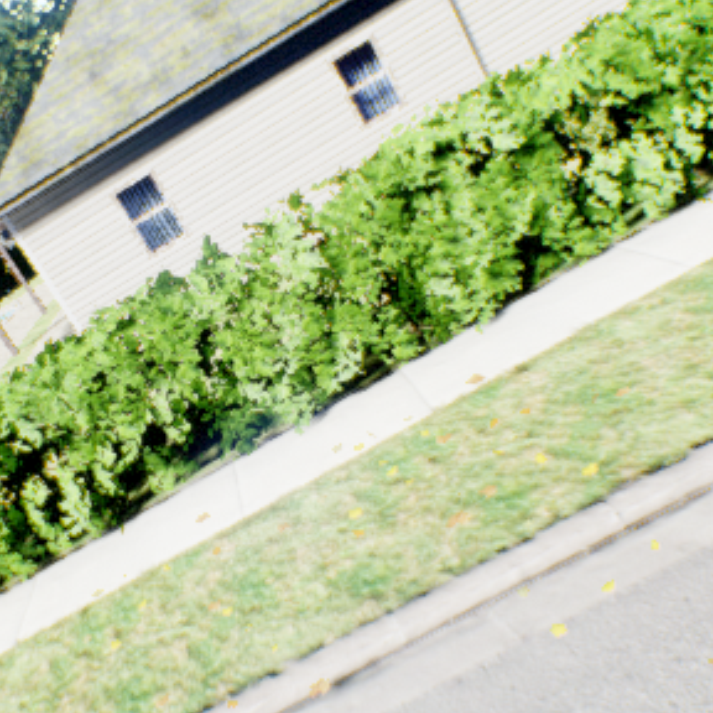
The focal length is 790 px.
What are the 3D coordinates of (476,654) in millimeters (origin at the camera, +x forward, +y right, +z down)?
(4278, 577, 1532)

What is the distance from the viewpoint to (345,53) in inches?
610

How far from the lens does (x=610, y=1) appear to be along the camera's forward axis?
53.6 feet

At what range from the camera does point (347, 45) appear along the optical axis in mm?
15471

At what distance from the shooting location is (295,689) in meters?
4.49

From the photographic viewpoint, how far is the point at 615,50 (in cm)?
720

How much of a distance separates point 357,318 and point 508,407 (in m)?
1.86

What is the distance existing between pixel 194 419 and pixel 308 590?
333 centimetres

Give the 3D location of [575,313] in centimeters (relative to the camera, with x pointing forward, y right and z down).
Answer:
(685, 171, -36)

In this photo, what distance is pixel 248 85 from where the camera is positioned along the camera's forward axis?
15.3 metres

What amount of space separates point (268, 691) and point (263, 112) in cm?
1294

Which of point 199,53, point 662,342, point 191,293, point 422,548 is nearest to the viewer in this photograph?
point 422,548

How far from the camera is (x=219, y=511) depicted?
22.1 feet

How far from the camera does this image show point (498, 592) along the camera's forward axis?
179 inches

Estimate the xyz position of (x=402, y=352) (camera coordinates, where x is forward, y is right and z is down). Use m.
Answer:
(7.40, 0.36, -0.04)

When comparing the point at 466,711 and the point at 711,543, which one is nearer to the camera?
the point at 466,711

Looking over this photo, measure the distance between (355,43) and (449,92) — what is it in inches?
84.1

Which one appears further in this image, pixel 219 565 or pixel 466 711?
pixel 219 565

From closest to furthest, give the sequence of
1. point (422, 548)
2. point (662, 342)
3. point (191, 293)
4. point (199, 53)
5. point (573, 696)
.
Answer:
point (573, 696) → point (422, 548) → point (662, 342) → point (191, 293) → point (199, 53)

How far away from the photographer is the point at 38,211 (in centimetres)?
1504

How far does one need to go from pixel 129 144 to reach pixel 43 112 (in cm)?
227

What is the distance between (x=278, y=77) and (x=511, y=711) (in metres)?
13.7

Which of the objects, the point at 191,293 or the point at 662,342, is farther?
the point at 191,293
